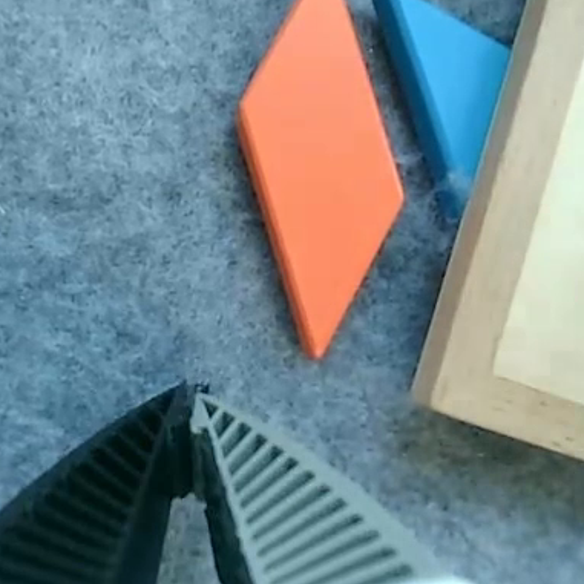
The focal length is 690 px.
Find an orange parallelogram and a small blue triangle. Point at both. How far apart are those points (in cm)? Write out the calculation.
Orange parallelogram: pixel (322, 216), depth ≈ 12.6 cm
Small blue triangle: pixel (446, 80), depth ≈ 13.0 cm
Gap in the image plane ≈ 3.5 cm
Depth gap = 13.0 − 12.6 = 0.4 cm
Total distance = √(gap in the image plane² + depth gap²) = √(3.5² + 0.4²) = 3.5 cm
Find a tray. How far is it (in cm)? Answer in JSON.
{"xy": [508, 241], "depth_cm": 12.2}
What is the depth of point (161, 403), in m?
0.123
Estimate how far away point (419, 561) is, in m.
0.082
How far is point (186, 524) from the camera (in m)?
0.130
